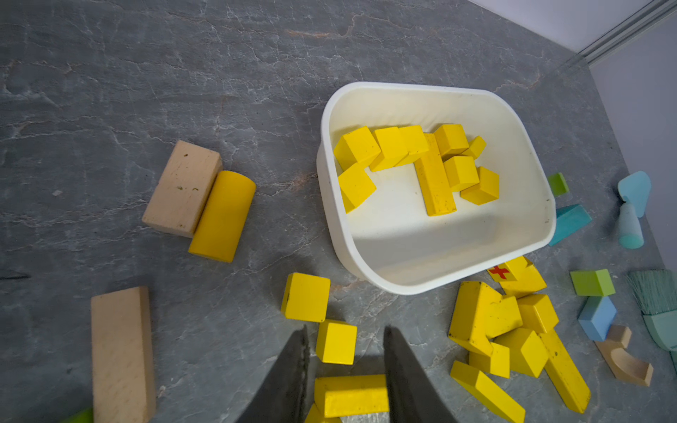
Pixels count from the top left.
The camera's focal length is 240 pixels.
| distance from camera to the yellow cube near (x=335, y=342) | 17.8 centimeters |
| front-most of the spot at pixel (x=515, y=393), the bar near (x=352, y=396) | The bar near (x=352, y=396) |
| distance between the yellow cube near (x=335, y=342) and the bar near (x=352, y=396) | 3.4 centimeters |
| range the spot at pixel (x=498, y=399) to the spot at pixel (x=560, y=106) | 51.2 centimeters |
| spatial distance the spot at pixel (x=112, y=309) to the spot at pixel (x=479, y=286) | 29.5 centimeters |
| true distance the spot at pixel (x=443, y=170) to the spot at pixel (x=515, y=393) | 23.5 centimeters |
| the spot at pixel (x=443, y=170)-the spot at pixel (x=498, y=399) closer to camera | The spot at pixel (x=498, y=399) |
